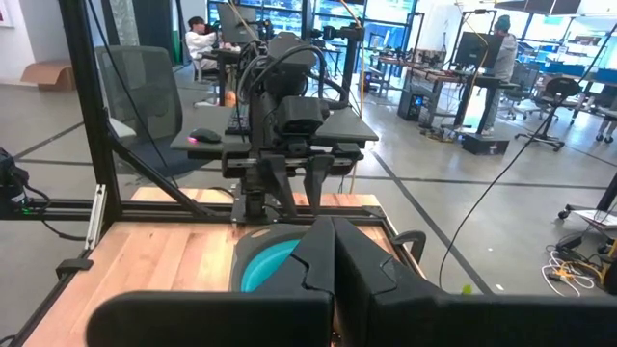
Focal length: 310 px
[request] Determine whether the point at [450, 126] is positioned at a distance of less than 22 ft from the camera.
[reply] Yes
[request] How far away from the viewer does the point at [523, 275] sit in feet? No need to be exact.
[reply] 7 ft
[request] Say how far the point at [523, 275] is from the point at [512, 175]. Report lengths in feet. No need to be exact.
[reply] 6 ft
